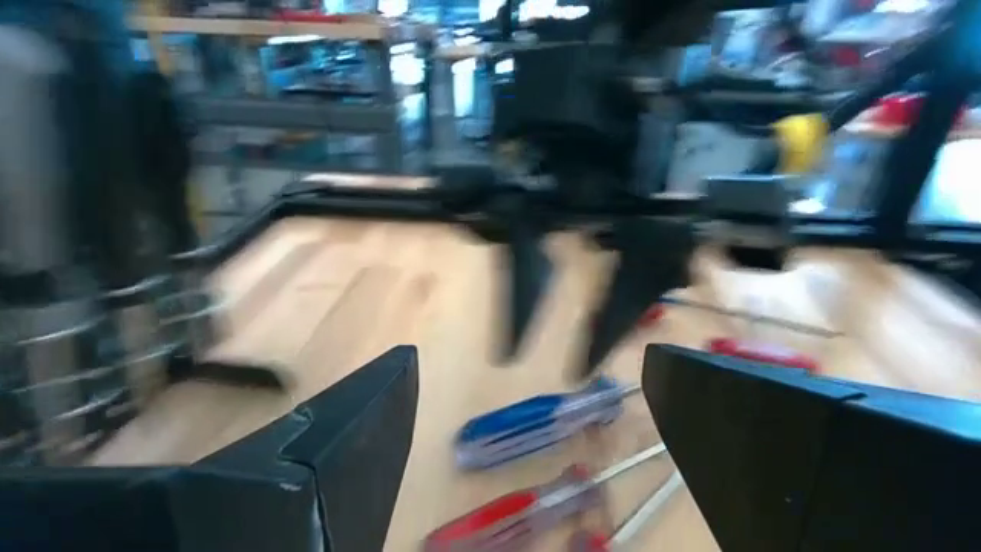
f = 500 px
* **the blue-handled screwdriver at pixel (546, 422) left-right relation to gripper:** right
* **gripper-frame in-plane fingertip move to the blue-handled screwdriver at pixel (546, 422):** right 2.0 cm and down 12.2 cm
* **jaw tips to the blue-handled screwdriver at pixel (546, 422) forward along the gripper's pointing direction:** 14.9 cm
